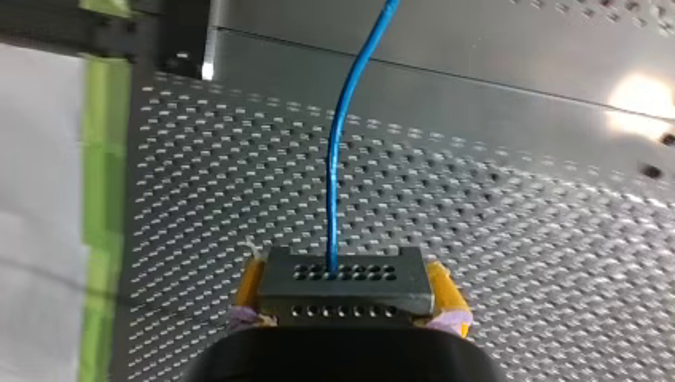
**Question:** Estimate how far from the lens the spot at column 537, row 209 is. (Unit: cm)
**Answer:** 44.3

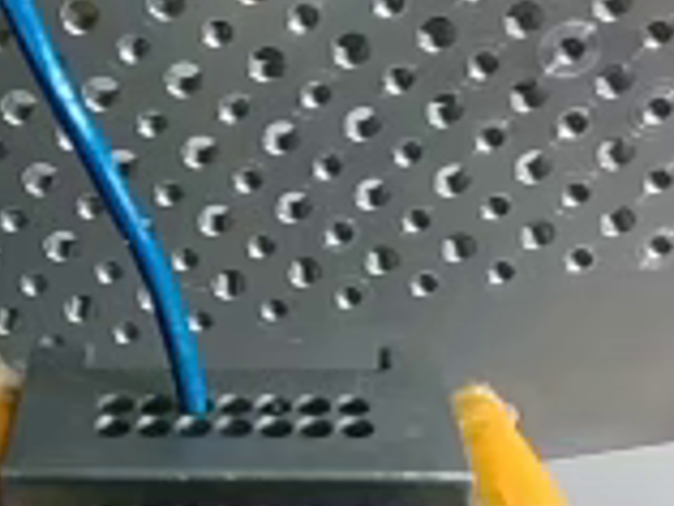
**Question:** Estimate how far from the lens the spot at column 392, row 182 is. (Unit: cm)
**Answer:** 32.4

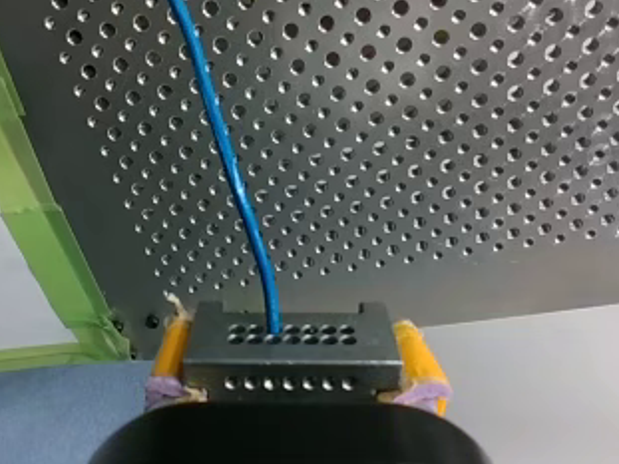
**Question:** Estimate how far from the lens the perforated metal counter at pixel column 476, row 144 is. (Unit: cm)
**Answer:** 37.5

